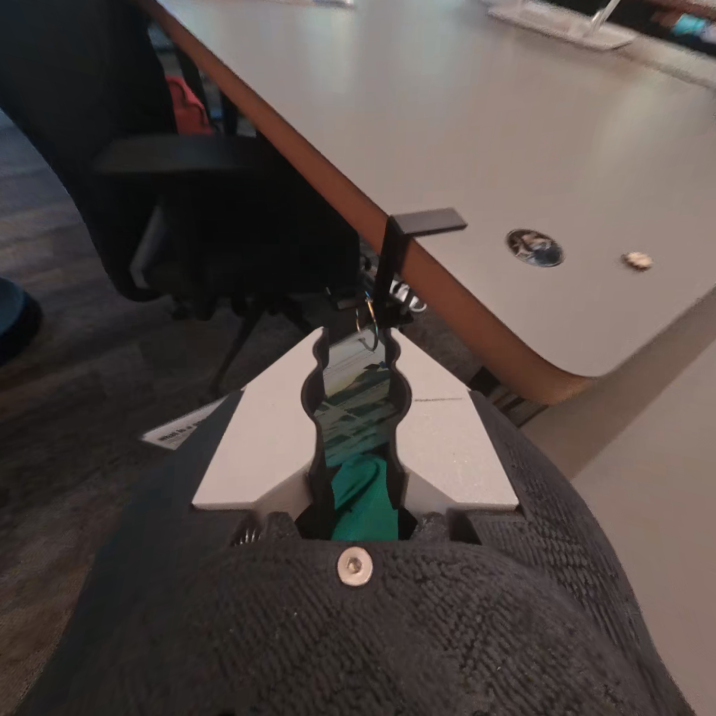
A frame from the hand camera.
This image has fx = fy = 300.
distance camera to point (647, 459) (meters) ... 0.238
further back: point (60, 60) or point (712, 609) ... point (60, 60)
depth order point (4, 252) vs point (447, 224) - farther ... point (4, 252)
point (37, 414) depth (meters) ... 0.867
